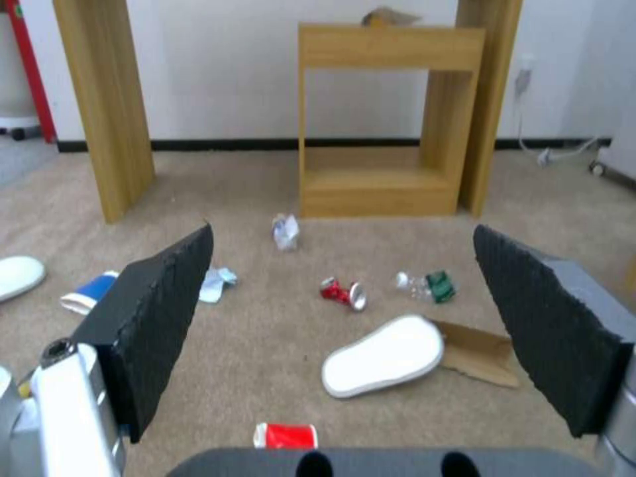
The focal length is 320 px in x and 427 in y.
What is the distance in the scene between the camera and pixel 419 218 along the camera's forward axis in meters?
1.15

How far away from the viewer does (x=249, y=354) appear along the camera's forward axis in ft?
2.28

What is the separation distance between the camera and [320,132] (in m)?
1.68

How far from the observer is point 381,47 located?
959 mm

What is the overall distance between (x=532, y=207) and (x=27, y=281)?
5.439 feet

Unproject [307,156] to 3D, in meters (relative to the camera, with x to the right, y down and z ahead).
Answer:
(-0.048, -0.257, 1.332)

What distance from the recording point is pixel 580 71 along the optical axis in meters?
1.64

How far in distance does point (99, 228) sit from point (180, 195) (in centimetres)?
29.6

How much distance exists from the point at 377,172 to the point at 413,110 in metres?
0.61

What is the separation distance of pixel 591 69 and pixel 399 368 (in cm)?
183.8

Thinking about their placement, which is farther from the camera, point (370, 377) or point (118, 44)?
point (118, 44)

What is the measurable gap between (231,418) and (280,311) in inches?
9.65

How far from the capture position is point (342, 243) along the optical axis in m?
1.02

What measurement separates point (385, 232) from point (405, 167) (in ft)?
0.99

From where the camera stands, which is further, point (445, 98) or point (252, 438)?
point (445, 98)

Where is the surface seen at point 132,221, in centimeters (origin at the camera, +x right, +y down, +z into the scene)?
(-65.2, -4.3, 111.1)

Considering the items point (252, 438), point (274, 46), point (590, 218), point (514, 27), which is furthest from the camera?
point (274, 46)

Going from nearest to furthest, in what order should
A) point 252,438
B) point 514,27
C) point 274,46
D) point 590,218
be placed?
1. point 252,438
2. point 514,27
3. point 590,218
4. point 274,46

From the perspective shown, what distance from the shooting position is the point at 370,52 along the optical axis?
0.96 meters

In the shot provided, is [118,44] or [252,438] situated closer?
[252,438]

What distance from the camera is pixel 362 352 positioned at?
25.54 inches

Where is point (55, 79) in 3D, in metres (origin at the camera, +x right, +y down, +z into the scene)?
(-1.247, -0.567, 1.502)

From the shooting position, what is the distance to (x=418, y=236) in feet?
3.46
